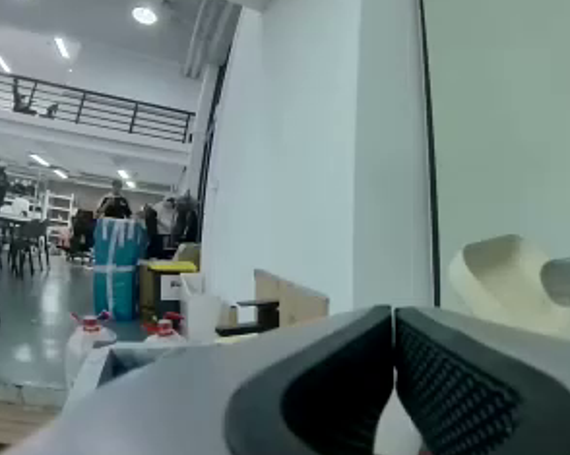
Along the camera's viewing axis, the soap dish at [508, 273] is 190 mm out.
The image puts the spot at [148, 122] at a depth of 6227 mm.
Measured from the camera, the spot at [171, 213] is 5306 mm away.
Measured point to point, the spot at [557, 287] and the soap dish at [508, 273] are 43 mm apart.
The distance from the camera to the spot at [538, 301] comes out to 169 mm.
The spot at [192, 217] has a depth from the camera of 4818 mm.
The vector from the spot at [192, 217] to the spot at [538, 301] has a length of 4928 mm.
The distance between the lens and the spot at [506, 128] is 467 mm.
